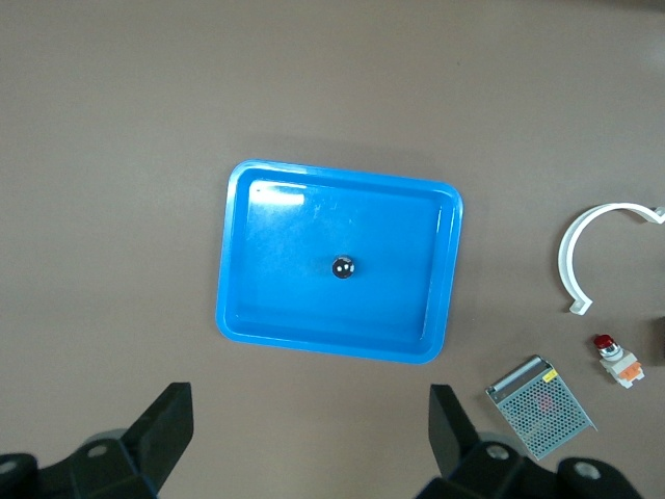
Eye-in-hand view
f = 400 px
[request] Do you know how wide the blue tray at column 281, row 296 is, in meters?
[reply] 0.332
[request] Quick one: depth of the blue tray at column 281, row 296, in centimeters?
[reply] 60.8
